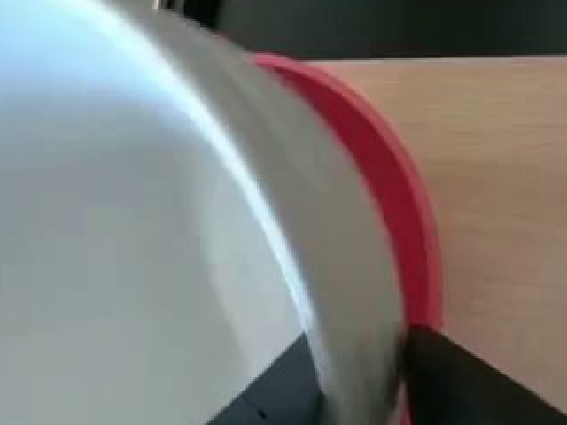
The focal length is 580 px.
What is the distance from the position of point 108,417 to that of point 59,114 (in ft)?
0.261

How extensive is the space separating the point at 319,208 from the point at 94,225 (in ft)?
0.306

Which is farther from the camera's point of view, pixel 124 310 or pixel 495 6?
pixel 495 6

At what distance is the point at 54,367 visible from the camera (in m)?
0.156

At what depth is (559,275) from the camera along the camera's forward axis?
0.620ft

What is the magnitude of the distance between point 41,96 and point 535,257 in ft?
0.525

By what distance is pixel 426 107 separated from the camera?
0.741 ft

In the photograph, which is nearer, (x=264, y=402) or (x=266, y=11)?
(x=264, y=402)

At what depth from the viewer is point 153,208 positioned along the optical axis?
160mm

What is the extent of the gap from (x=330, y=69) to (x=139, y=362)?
0.150m

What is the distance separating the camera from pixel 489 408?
0.068 meters

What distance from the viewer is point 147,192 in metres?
0.158

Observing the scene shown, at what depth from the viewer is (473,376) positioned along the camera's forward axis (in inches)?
3.06

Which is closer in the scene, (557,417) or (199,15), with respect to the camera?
(557,417)

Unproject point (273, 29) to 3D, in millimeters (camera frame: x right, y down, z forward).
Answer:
(-5, -102, 329)

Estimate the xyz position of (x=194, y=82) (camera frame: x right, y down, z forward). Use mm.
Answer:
(-12, -17, 80)

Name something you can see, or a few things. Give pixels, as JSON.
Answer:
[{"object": "red bowl", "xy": [408, 250]}]

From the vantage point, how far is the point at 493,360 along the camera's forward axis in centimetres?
19.3
